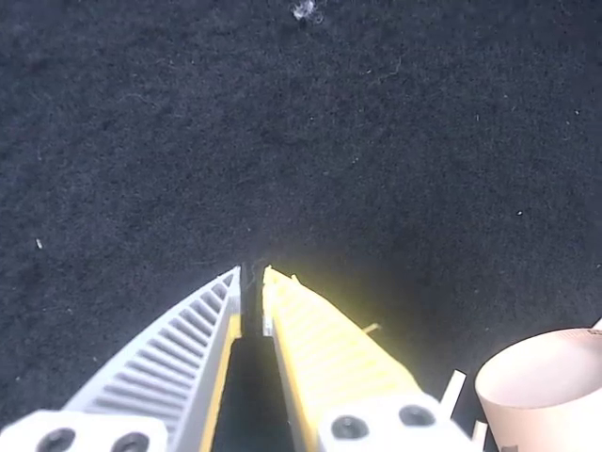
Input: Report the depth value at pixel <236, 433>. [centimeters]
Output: 14.7
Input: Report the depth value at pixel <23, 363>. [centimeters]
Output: 13.1
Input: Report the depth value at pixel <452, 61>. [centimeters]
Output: 18.0
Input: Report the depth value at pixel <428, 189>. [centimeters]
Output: 17.4
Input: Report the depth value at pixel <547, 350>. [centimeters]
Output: 16.6
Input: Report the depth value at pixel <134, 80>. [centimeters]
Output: 14.3
